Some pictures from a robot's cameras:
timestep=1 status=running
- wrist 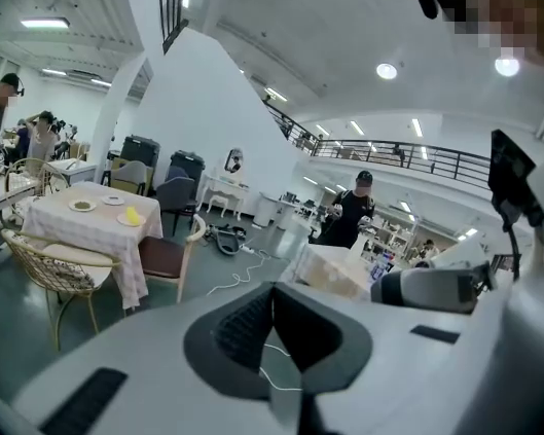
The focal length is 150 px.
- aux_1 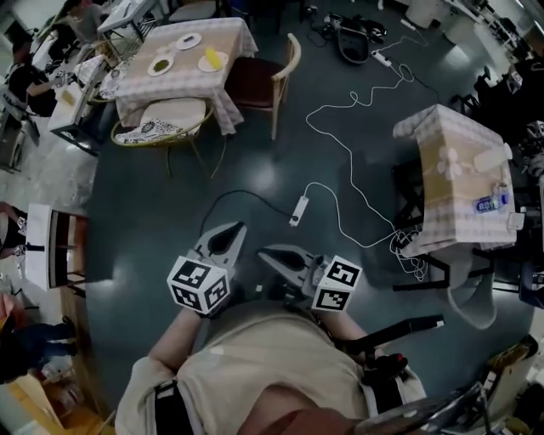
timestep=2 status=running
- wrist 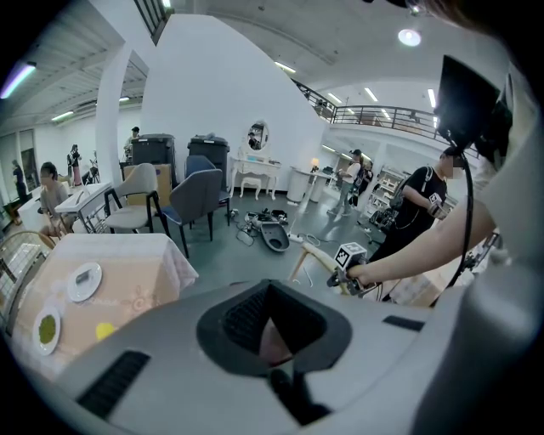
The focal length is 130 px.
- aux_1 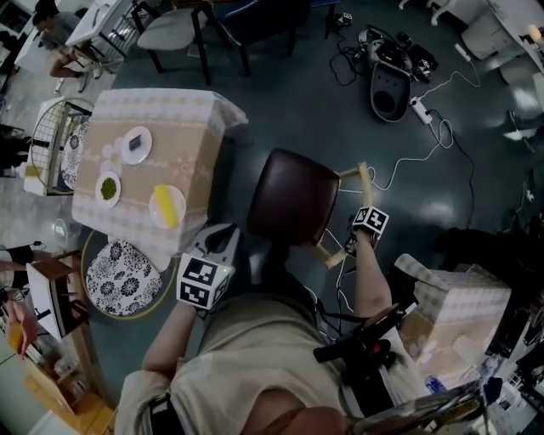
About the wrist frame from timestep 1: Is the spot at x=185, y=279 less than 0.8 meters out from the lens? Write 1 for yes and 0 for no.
0
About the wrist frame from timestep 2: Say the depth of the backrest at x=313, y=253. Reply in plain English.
About 0.53 meters.
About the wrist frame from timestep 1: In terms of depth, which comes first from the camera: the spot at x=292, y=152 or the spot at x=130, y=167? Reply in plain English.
That would be the spot at x=130, y=167.
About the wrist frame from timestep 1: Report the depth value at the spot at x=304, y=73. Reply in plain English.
Looks like 4.62 meters.
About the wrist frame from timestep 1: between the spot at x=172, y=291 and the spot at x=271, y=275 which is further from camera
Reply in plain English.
It's the spot at x=271, y=275.
